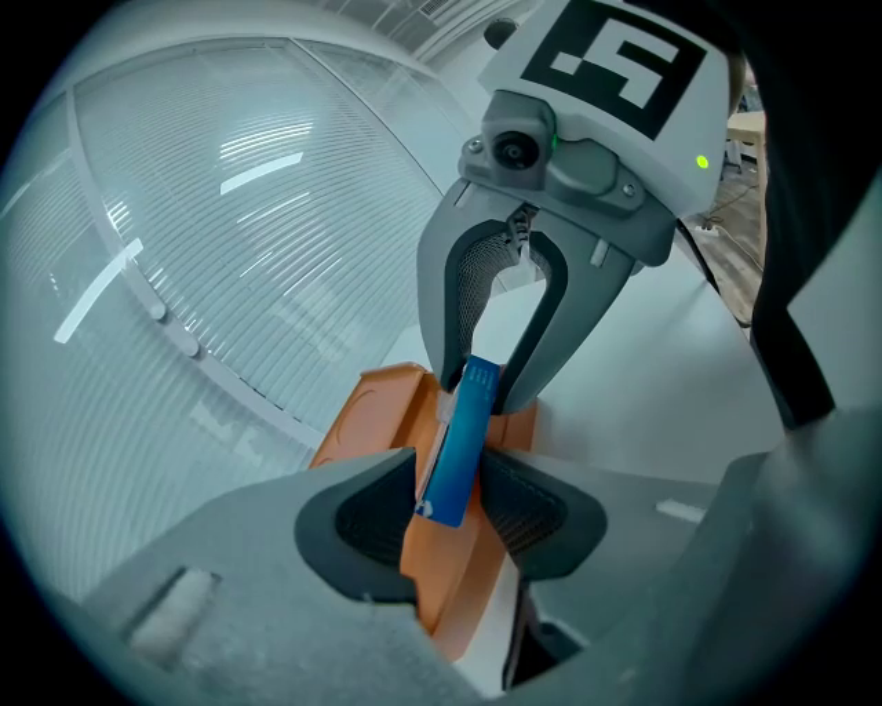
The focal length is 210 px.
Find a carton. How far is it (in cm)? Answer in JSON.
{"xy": [454, 448], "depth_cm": 7.4}
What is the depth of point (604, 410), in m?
0.153
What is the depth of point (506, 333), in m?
0.305
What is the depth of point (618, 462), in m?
0.119
